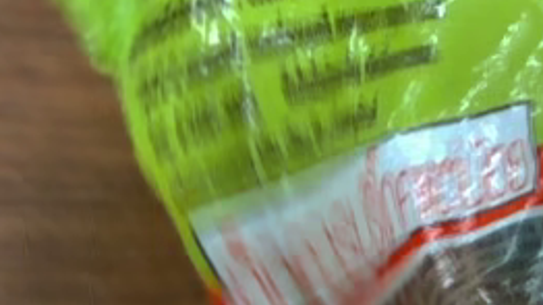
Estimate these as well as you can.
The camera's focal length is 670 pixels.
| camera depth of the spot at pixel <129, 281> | 0.096 meters |
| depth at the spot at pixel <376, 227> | 0.089 meters |
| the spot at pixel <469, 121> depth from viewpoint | 0.093 meters |
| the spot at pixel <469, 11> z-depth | 0.093 meters |
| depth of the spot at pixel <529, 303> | 0.094 meters |
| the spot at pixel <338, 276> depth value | 0.088 meters |
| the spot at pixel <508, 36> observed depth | 0.094 meters |
